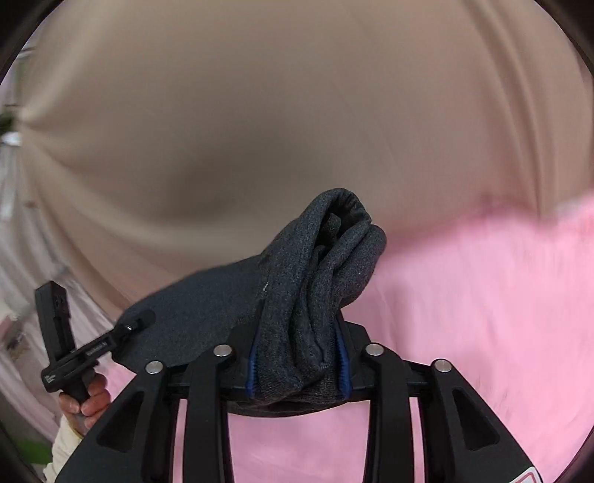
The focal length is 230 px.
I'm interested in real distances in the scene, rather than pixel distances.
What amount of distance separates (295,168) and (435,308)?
0.258 meters

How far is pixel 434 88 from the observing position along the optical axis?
0.196m

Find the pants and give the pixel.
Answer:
(319,297)

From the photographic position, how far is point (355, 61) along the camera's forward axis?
0.193 m

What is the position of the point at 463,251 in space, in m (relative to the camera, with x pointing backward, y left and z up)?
(-0.272, -0.248, -0.011)

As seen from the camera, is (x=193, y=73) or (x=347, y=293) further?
(x=193, y=73)

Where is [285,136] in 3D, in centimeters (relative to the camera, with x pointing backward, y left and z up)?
(-25.8, 1.3, 13.1)

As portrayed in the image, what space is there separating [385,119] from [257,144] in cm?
16.3

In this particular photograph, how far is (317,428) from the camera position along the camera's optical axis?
216 millimetres

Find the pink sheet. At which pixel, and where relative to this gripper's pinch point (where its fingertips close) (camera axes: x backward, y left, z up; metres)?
(464, 316), offset (-0.083, -0.204, -0.051)

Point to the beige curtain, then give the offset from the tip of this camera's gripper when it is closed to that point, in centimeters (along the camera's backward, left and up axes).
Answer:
[260,130], offset (-12.8, 4.5, 17.8)

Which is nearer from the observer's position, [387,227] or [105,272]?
[387,227]

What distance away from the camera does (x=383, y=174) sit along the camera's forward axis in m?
0.283

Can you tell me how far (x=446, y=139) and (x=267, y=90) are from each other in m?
0.245

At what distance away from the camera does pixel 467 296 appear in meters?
0.226

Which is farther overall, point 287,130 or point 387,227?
point 387,227

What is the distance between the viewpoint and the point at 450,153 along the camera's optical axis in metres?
0.255

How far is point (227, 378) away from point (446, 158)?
0.354m

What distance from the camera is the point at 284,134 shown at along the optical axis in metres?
0.257

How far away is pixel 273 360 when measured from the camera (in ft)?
0.250
